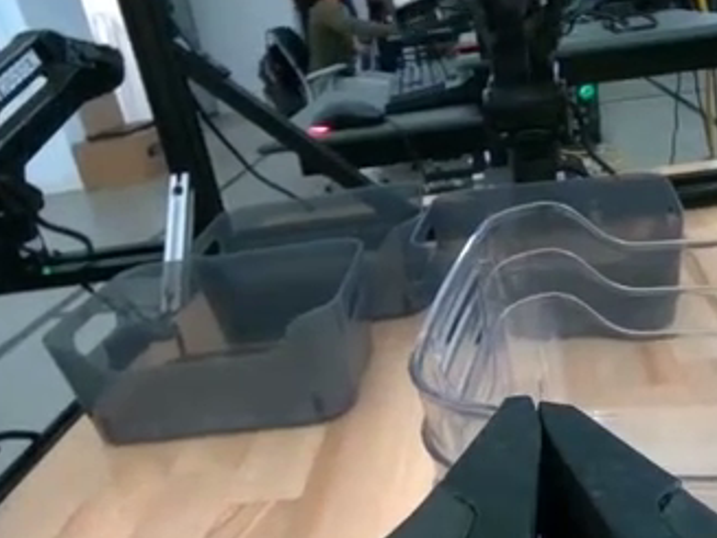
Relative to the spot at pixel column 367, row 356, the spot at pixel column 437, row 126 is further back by 445 mm.
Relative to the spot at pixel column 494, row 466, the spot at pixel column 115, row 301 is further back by 507 mm.
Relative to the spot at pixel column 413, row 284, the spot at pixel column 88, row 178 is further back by 4499 mm.
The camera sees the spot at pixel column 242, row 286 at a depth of 607 mm.
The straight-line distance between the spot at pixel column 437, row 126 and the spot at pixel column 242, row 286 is 486 mm.
